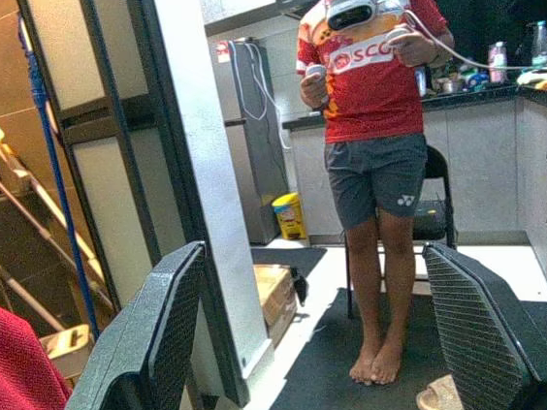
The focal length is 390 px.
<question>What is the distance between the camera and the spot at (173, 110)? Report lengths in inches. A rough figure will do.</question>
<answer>40 in</answer>
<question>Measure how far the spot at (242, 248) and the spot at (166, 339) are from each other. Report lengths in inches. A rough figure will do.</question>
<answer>47 in</answer>
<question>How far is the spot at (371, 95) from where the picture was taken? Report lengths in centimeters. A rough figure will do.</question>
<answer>119 cm</answer>
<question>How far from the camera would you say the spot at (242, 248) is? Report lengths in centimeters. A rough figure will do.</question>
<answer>127 cm</answer>
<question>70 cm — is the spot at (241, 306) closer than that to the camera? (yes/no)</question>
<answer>no</answer>
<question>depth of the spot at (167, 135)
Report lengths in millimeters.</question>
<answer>1021 mm</answer>
